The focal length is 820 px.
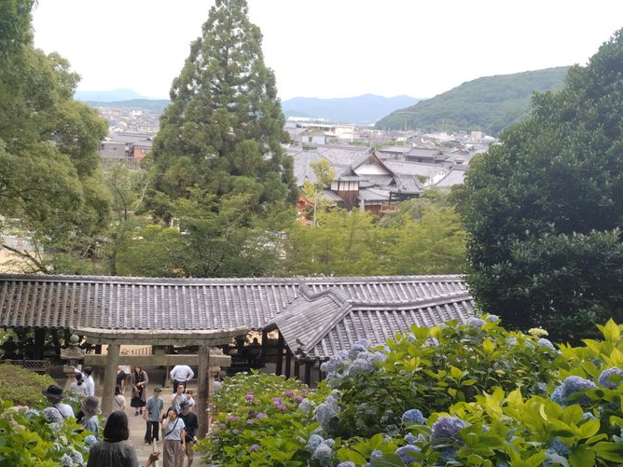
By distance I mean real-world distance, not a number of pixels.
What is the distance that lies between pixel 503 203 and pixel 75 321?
35.5ft

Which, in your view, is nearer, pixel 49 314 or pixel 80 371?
pixel 80 371

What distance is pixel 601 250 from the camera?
10.4 m

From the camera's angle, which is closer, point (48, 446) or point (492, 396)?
point (492, 396)

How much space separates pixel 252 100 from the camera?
2752 cm

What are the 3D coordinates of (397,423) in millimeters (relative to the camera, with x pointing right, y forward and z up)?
(456, 4430, -1012)

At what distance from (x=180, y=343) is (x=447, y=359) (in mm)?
11841

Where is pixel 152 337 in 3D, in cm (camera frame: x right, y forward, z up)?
(-308, 1584, -202)

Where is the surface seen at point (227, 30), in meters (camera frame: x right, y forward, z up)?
(-2.90, 28.01, 6.97)

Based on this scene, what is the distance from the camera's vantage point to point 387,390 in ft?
14.9

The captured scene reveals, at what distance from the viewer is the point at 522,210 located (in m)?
11.0

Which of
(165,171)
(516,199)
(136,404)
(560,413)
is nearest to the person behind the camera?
(560,413)

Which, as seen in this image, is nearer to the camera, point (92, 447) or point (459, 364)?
point (459, 364)

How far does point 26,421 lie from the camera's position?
6017 millimetres

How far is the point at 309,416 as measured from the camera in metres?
5.55

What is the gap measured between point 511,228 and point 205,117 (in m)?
17.5

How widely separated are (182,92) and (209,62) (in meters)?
1.36

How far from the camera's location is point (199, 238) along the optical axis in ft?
78.8

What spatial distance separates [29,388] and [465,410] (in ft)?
33.5

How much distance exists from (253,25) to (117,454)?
24025 mm

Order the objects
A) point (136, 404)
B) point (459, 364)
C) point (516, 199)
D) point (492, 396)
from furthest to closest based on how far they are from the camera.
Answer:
point (136, 404) > point (516, 199) > point (459, 364) > point (492, 396)

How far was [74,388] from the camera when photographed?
1242 cm

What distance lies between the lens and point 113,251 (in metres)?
25.1
